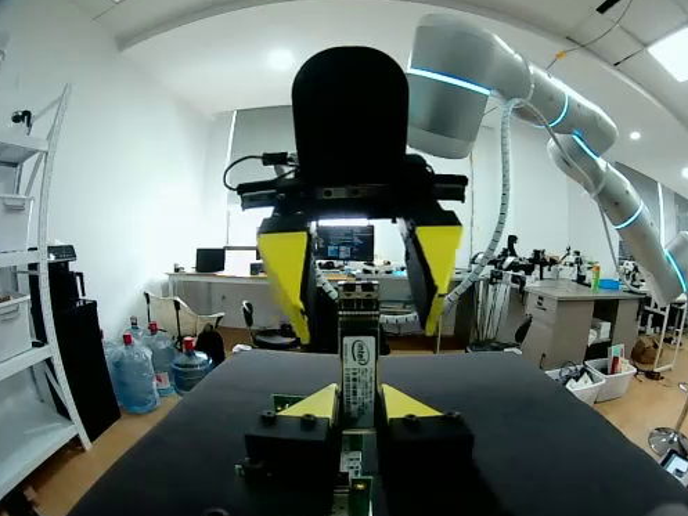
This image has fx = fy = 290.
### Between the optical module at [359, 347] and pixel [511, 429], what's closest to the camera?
optical module at [359, 347]

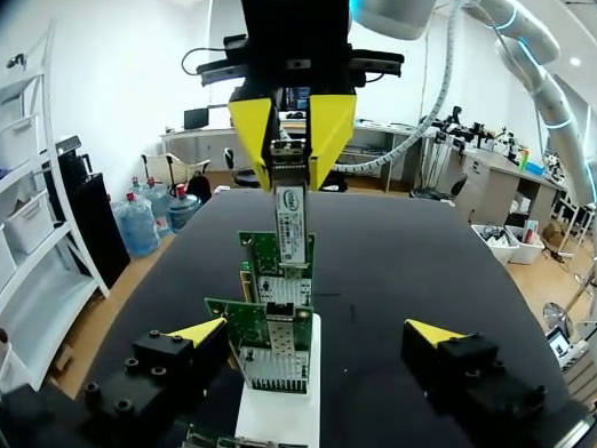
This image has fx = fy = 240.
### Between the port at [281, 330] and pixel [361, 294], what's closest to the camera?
port at [281, 330]

